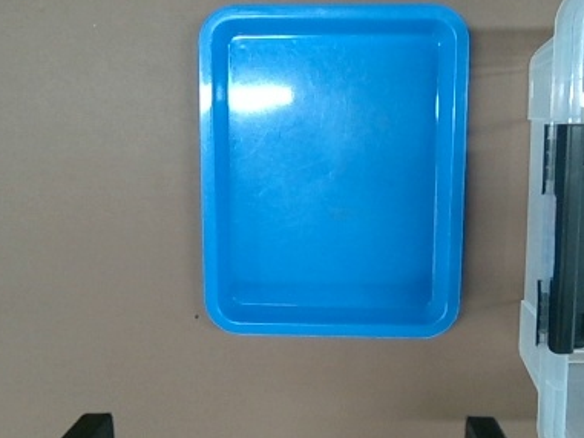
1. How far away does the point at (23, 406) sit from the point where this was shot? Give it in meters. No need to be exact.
Roughly 0.70 meters from the viewpoint.
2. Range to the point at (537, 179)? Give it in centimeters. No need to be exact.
I'd say 58 centimeters.
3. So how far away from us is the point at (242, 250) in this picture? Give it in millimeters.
Estimated at 647 millimeters.
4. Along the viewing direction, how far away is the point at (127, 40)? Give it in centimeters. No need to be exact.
Estimated at 63 centimeters.
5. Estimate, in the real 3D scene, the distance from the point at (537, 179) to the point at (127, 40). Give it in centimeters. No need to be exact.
Looks like 44 centimeters.
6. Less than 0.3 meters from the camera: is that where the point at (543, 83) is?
No
